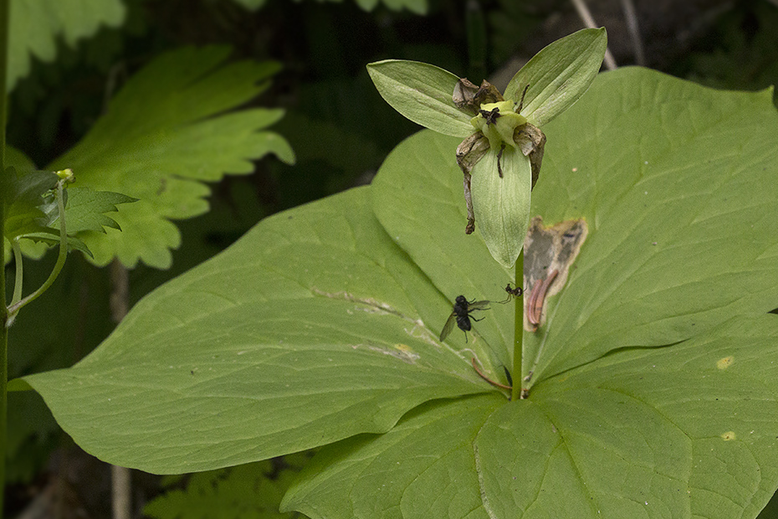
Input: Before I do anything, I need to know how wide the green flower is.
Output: 4.4 cm
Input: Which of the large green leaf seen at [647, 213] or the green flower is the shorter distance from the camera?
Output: the green flower
